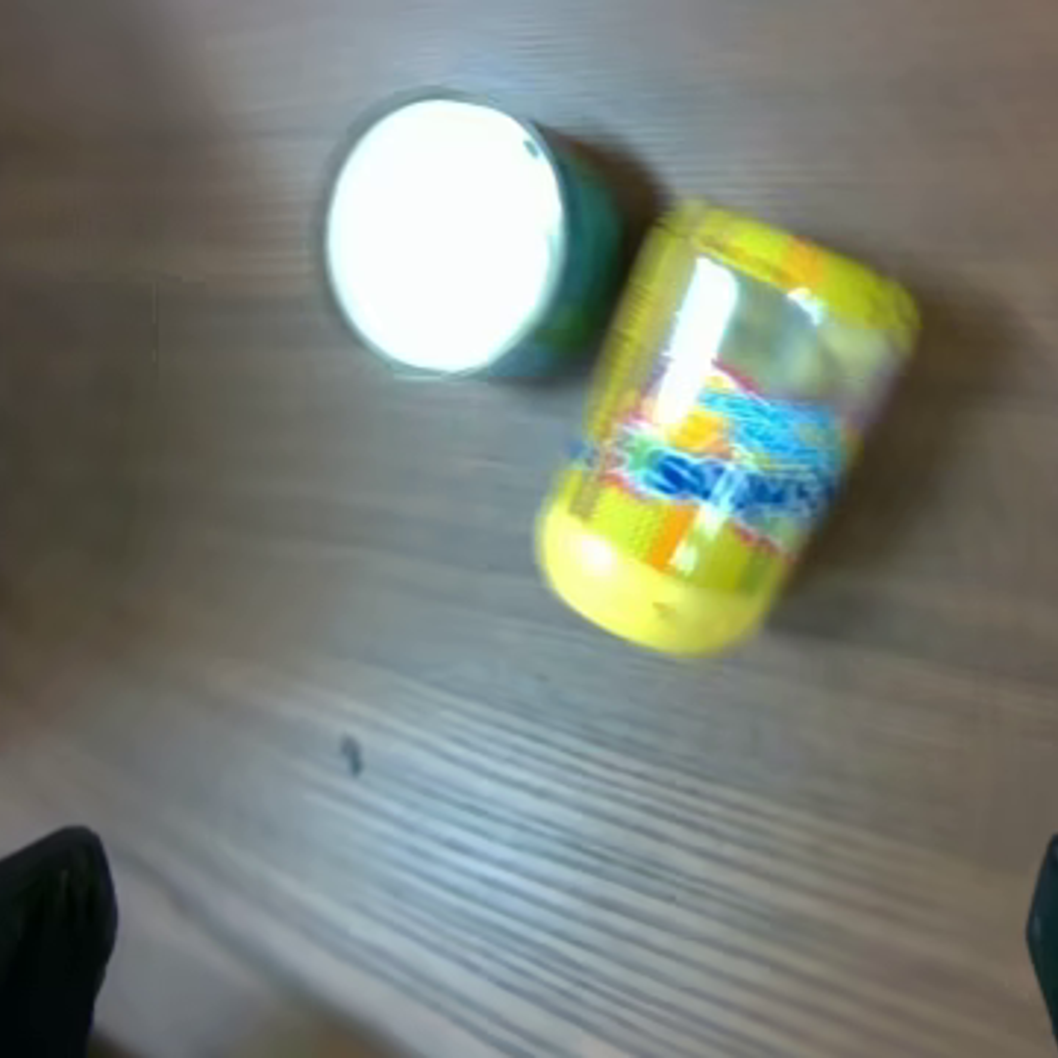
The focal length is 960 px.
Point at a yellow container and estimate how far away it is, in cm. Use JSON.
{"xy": [762, 339], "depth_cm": 19.1}
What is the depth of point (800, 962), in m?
0.259
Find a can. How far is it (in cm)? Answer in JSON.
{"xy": [468, 216], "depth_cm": 24.8}
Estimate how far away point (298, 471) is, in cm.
33.2
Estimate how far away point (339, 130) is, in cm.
30.8
